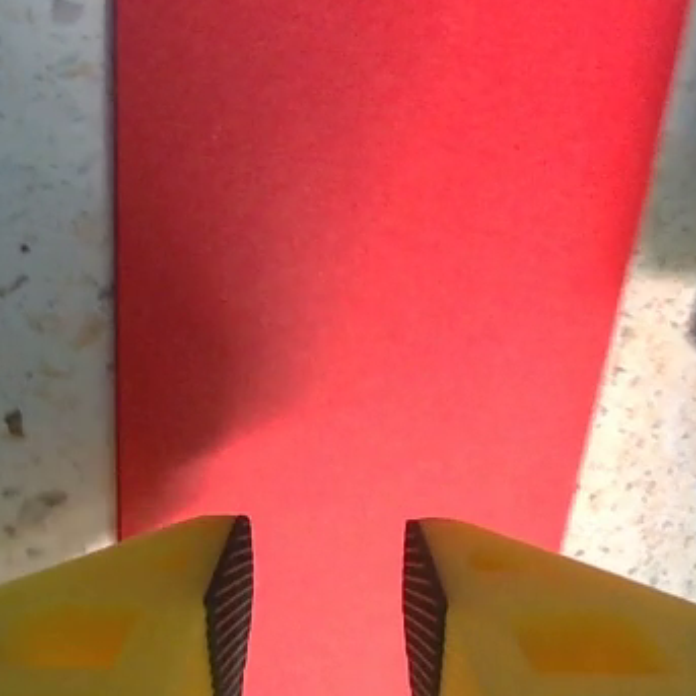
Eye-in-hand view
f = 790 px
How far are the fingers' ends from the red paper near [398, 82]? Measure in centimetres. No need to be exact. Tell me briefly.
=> Distance from the claw tips to the red paper near [398, 82] is estimated at 6cm.
